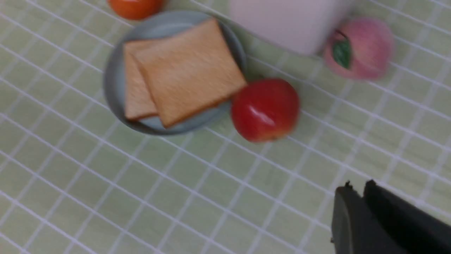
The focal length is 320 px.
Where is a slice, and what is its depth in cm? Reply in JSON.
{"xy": [195, 78], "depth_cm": 39.6}
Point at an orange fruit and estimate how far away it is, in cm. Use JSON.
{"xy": [138, 12], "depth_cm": 43.1}
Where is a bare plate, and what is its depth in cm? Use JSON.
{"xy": [171, 22], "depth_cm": 44.8}
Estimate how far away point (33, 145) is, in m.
0.429
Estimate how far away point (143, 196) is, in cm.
39.6
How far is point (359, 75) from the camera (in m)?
0.370
